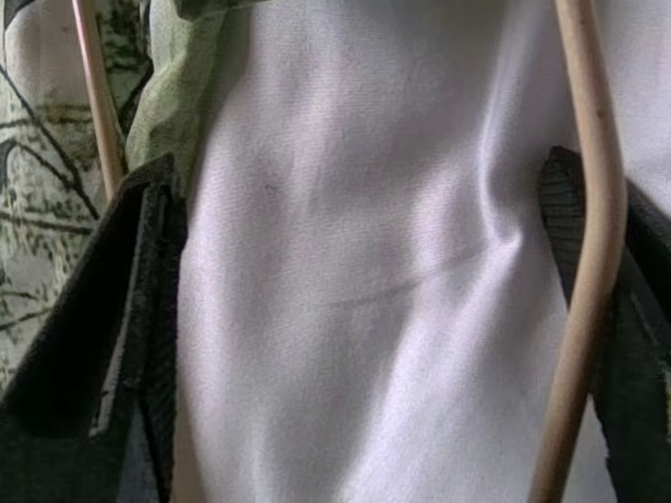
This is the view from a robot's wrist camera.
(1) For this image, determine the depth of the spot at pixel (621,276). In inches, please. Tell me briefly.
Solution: Measured from the camera, the spot at pixel (621,276) is 3.9 in away.
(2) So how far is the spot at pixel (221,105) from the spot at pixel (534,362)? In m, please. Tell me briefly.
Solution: distance from the spot at pixel (221,105) to the spot at pixel (534,362) is roughly 0.071 m
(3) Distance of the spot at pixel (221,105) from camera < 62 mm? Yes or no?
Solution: no
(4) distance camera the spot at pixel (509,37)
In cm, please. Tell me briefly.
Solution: The distance between the lens and the spot at pixel (509,37) is 11.4 cm.
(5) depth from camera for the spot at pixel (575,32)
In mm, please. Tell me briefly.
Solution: From the lens, the spot at pixel (575,32) is about 101 mm away.
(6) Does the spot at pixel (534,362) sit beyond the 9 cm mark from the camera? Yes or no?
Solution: yes
